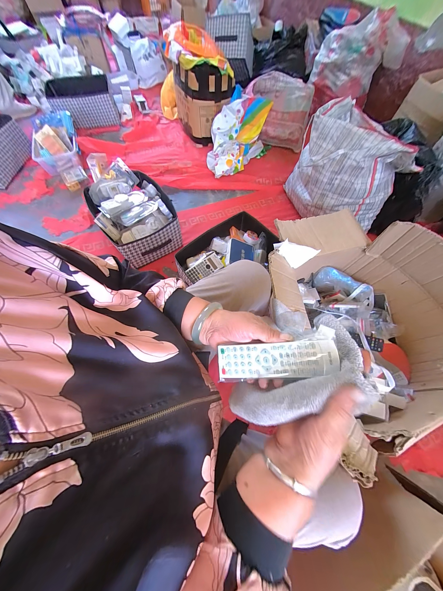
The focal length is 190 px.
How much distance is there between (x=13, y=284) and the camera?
0.151 m

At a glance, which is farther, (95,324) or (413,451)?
(413,451)

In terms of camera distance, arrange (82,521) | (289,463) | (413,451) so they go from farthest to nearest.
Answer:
(413,451) > (289,463) > (82,521)

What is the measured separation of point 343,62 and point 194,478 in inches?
80.31

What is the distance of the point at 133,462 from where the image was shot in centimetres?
16.3

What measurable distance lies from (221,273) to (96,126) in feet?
6.842

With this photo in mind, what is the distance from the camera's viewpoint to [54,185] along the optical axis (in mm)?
1211

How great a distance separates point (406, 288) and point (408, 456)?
61.7 cm

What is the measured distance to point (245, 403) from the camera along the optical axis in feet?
0.847

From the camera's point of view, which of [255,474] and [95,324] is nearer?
[95,324]

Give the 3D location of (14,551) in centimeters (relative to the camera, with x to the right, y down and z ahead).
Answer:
(-10.0, 12.4, 9.2)

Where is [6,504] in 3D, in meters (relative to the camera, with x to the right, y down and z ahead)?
(-0.110, 0.107, 0.097)

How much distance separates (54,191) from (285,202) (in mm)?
1454

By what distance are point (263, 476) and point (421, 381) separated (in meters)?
0.673

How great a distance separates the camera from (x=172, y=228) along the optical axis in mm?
884

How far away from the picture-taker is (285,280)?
0.469 metres

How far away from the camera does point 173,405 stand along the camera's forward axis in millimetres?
212

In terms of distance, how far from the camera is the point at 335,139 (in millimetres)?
749

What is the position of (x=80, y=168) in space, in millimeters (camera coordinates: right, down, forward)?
(-908, -817, 1224)

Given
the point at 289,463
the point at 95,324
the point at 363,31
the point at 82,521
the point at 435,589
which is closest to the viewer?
the point at 82,521

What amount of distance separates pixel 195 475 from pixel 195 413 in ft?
0.178

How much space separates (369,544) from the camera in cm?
33.8

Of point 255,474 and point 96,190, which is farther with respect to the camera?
point 96,190
